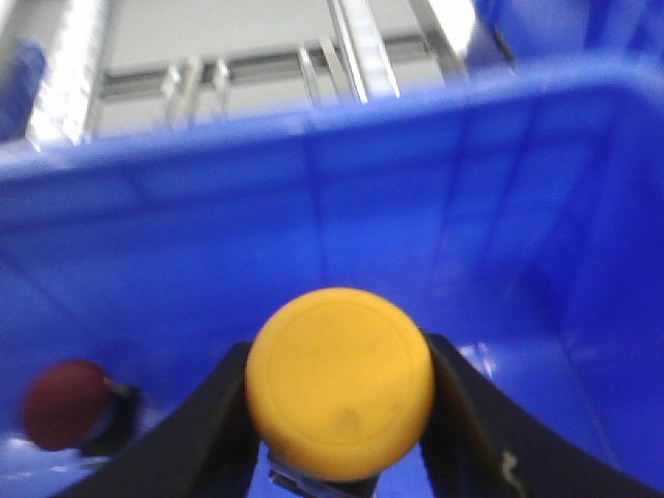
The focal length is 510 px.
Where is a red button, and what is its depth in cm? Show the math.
Position in the image: (62, 406)
Opposite edges: (23, 398), (140, 418)
Apparent size = sqrt((140 - 23)**2 + (418 - 398)**2) = 119 px
True size ~ 5.5 cm
Depth = focal length * true size / apparent size = 510 * 5.5 / 119 = 23.6 cm
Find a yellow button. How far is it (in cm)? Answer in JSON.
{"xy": [341, 363], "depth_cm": 10.4}
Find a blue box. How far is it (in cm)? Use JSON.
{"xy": [312, 198], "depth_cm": 23.2}
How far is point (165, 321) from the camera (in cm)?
30.0
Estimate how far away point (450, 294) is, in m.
0.328
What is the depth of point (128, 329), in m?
0.301
